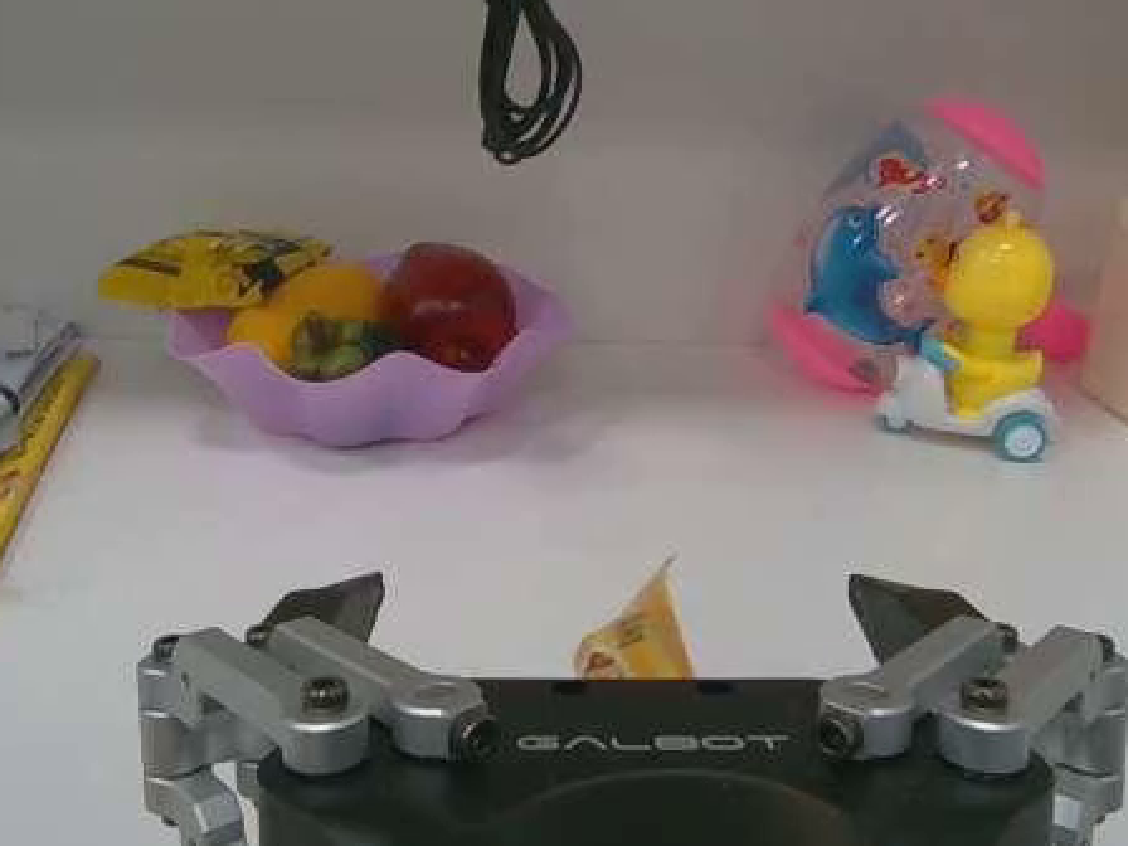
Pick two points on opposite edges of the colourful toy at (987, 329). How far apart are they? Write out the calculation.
Actual span ≈ 11.4 cm
Edges: (962, 431), (1017, 216)
Span in the image = √((1017 - 962)² + (431 - 216)²) = 222 px
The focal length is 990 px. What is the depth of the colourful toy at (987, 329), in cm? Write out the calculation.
Distance from the camera = focal length · actual span / span in the image = 990 · 11.4 / 222 = 50.8 cm
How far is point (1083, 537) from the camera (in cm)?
43.7
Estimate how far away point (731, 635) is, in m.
0.356
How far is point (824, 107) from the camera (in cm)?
62.7
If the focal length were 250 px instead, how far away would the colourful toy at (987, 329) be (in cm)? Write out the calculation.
Distance from the camera = focal length · actual span / span in the image = 250 · 11.4 / 222 = 12.8 cm
